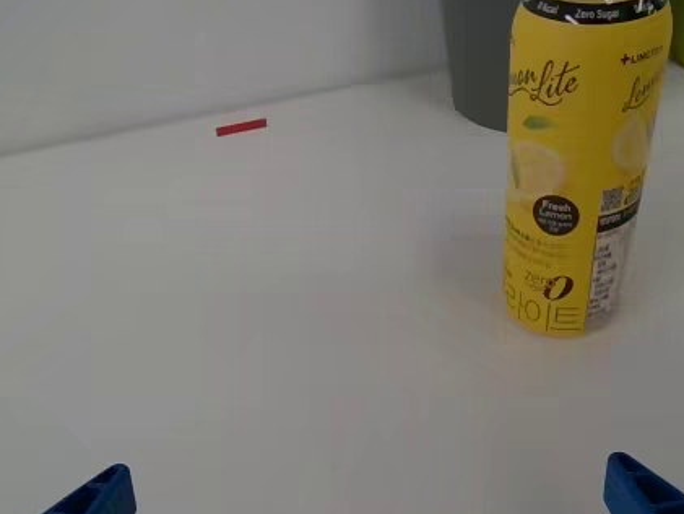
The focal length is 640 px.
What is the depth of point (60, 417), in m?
0.331
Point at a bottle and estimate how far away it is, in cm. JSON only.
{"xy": [580, 116], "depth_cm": 25.4}
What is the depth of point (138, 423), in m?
0.321
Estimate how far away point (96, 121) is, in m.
0.596
